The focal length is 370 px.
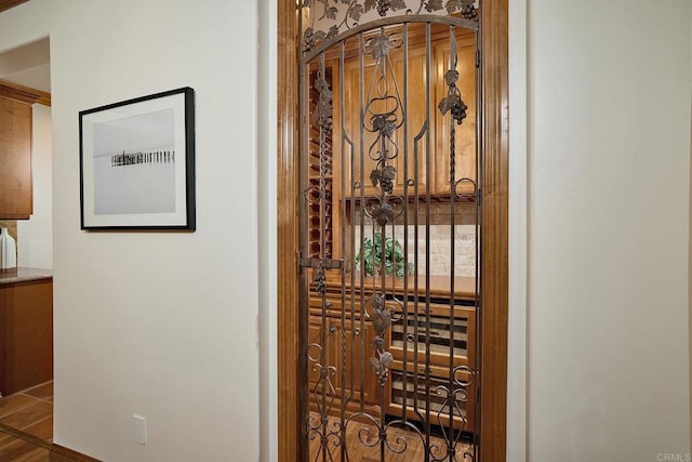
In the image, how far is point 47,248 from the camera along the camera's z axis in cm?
368

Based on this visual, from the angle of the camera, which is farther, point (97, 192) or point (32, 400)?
point (32, 400)

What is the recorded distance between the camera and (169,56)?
166cm

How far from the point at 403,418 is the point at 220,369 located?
790mm

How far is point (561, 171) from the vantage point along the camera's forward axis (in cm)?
112

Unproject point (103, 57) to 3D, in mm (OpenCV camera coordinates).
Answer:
(-1217, -867, 1843)

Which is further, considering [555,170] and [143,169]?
[143,169]

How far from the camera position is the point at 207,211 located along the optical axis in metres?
1.59

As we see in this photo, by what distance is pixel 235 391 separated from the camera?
1.54m

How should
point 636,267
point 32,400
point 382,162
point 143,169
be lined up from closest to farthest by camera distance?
point 636,267, point 382,162, point 143,169, point 32,400

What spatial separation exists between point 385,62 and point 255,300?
1068 millimetres

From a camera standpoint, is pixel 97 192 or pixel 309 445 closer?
pixel 309 445

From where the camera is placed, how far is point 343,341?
4.69ft

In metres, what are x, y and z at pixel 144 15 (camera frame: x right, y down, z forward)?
(-0.95, -1.01, 1.73)

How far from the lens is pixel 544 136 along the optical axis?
44.9 inches

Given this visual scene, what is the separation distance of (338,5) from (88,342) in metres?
2.11

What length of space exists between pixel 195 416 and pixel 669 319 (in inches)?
70.0

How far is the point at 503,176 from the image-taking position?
3.85 feet

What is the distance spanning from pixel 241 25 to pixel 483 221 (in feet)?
4.02

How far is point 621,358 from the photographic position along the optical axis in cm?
107

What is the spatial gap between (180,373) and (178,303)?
12.5 inches

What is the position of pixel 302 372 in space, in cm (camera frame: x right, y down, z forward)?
(-18, 59, 154)

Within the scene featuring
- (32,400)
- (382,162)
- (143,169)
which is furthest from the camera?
(32,400)
